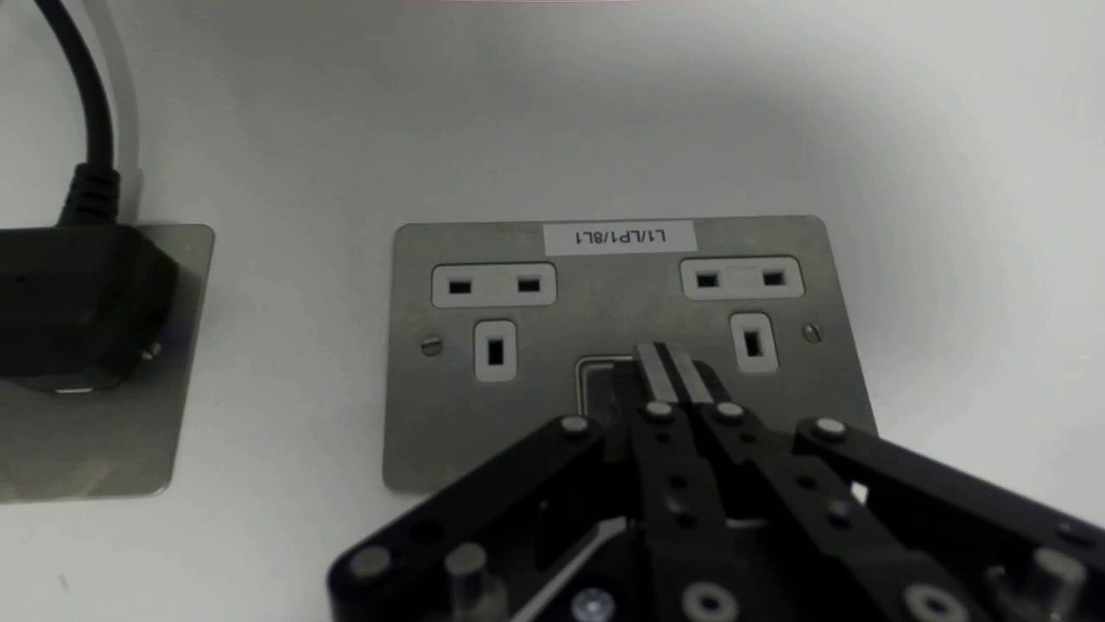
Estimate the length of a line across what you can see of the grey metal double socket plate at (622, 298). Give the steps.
True size ≈ 14.8 cm
Opposite edges: (386, 362), (844, 302)
Apparent size = √((844 - 386)² + (362 - 302)²) = 462 px
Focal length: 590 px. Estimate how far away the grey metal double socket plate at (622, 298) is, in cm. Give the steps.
Depth = focal length × true size / apparent size = 590 × 14.8 / 462 = 18.9 cm
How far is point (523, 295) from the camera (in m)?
0.191
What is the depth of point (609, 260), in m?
0.196
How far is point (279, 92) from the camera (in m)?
0.217
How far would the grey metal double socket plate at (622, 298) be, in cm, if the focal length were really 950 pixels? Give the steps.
Depth = focal length × true size / apparent size = 950 × 14.8 / 462 = 30.4 cm
